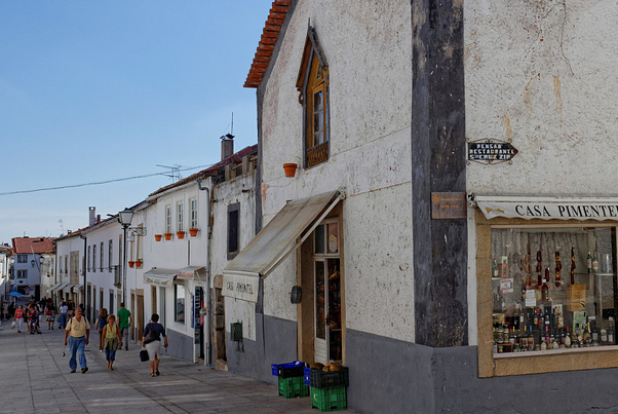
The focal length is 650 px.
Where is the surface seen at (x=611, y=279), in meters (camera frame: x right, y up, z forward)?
(4.00, -0.96, 8.61)

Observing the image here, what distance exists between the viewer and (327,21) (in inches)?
440

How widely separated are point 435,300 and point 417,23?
347 centimetres

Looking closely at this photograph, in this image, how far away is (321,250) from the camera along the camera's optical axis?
11.8 m

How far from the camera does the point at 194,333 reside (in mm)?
19502

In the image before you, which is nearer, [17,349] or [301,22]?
[301,22]

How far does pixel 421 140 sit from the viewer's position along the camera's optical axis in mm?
8055

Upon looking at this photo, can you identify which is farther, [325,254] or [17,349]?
[17,349]

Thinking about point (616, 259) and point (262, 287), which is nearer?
point (616, 259)

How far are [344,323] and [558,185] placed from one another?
3883 millimetres

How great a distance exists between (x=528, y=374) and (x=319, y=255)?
4.75m

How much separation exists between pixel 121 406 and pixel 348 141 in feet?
19.4

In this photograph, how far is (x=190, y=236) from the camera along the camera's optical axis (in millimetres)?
20254

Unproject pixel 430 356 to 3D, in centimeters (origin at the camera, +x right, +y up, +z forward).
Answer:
(143, -177, 769)

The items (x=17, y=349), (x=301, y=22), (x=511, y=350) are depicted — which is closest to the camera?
(x=511, y=350)

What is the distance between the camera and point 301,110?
487 inches

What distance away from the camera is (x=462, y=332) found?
7.79 metres

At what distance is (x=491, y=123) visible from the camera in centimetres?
804

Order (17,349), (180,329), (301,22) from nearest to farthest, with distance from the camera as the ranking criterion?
1. (301,22)
2. (180,329)
3. (17,349)

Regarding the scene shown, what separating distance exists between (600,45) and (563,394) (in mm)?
4527

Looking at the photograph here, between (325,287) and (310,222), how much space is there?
1800 mm

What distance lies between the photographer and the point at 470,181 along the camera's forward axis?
26.0 feet

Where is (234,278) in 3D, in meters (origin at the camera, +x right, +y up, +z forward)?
(-1.26, -1.22, 11.10)
